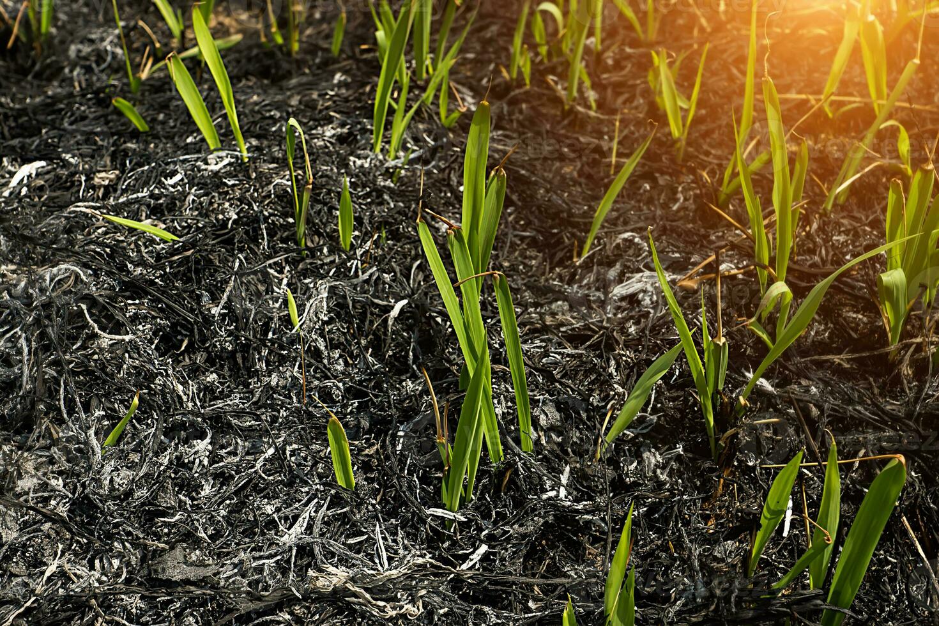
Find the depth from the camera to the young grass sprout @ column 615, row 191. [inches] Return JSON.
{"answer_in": 21.3}
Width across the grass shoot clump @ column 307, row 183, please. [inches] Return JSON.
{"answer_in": 0.4}
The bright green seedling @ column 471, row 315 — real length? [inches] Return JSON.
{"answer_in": 6.4}
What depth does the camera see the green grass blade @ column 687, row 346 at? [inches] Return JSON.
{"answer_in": 18.5}
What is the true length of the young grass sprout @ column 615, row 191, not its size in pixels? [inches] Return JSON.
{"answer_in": 2.9}
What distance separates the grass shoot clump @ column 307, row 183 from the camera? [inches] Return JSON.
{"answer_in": 23.1}
